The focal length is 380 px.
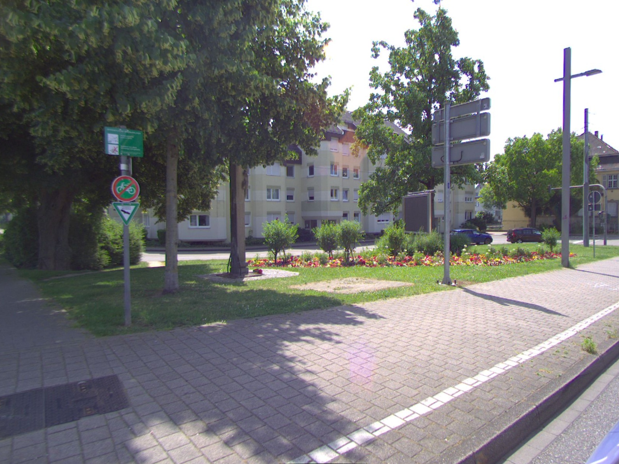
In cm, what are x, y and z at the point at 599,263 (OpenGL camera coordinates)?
(1123, -120, -1443)

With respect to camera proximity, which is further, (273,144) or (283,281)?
(283,281)

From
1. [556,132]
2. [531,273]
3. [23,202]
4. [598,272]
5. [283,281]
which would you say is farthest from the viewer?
[556,132]

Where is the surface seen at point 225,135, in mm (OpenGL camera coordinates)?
(-1578, 1741, -7283)

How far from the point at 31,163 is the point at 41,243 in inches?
118

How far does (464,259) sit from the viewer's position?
47.1 feet

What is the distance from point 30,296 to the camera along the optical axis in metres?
7.09

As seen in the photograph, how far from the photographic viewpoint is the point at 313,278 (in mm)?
9865

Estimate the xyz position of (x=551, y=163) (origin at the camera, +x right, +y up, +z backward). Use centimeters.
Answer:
(3091, 844, -4761)

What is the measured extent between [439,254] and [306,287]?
892 centimetres

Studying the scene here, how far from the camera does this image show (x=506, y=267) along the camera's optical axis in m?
12.3

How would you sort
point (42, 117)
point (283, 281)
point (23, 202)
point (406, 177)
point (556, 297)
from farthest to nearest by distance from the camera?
point (406, 177) > point (23, 202) > point (283, 281) > point (556, 297) > point (42, 117)

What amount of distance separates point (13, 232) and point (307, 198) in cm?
3207

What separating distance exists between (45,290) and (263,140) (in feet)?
16.7

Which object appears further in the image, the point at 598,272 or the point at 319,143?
the point at 598,272

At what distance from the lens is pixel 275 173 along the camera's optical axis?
138ft

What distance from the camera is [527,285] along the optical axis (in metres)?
8.64

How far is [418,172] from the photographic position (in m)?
25.5

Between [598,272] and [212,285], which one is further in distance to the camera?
[598,272]

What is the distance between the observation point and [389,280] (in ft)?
29.8

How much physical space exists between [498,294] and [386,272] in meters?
3.63

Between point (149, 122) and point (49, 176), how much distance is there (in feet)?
27.7

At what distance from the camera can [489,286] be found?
8350mm
